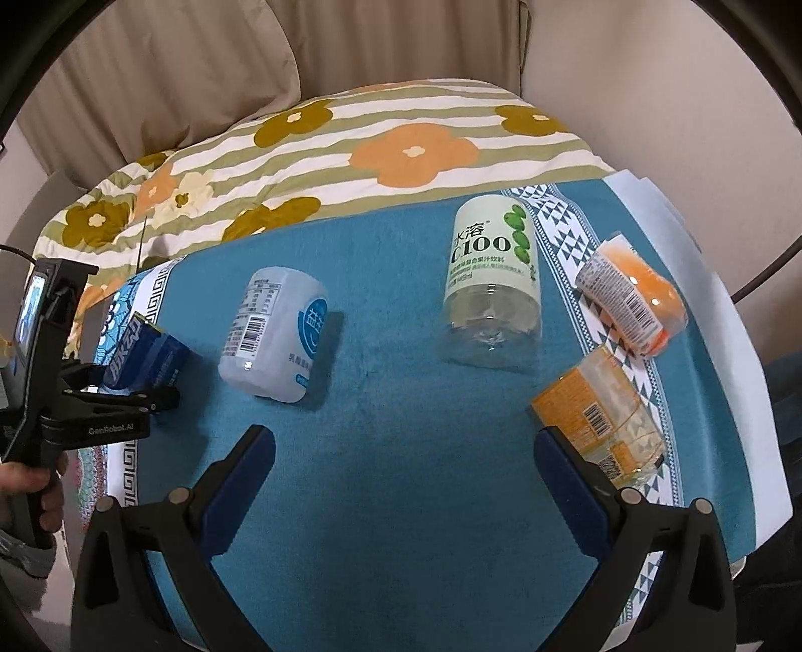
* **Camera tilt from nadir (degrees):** 28°
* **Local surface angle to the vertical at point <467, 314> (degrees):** 18°
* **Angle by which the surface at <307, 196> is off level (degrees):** 3°
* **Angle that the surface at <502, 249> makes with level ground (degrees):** 1°
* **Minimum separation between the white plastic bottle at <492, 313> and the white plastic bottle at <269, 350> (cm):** 7.5 cm
